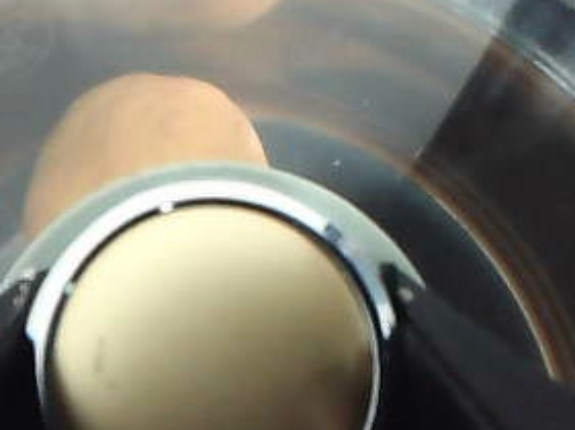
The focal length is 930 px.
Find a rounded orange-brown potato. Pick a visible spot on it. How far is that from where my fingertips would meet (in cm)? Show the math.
Where the fingertips would meet: pixel (211, 299), depth ≈ 13.3 cm
Rounded orange-brown potato: pixel (148, 146), depth ≈ 18.7 cm
Ahead = object depth - fingertip depth = 18.7 - 13.3 = 5.4 cm
Right of the fingertips ≈ -1.3 cm
Down from the fingertips ≈ -2.0 cm
Total distance = √(ahead² + right² + down²) = √(5.4² + (-1.3)² + (-2.0)²) = 5.9 cm
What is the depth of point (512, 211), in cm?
21.0
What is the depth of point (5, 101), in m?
0.201
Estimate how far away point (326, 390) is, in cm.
10.6
